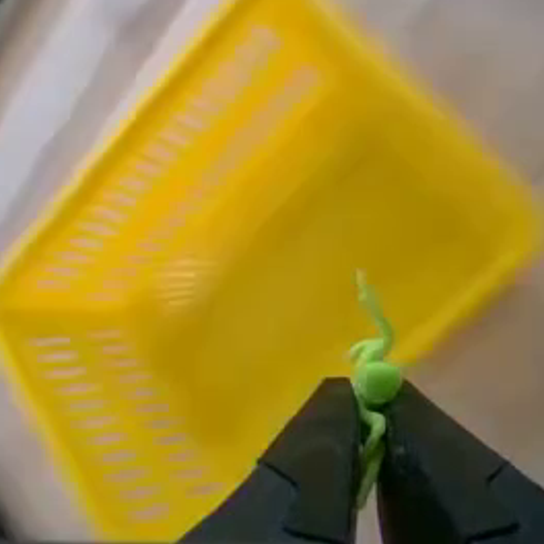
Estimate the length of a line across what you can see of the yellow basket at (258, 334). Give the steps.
Real span ≈ 15.1 cm
Edge pixels: (63, 472), (416, 88)
Span in the image = √((416 - 63)² + (472 - 88)²) = 522 px
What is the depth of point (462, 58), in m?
0.219
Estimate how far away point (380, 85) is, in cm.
17.5
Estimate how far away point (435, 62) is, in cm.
22.2
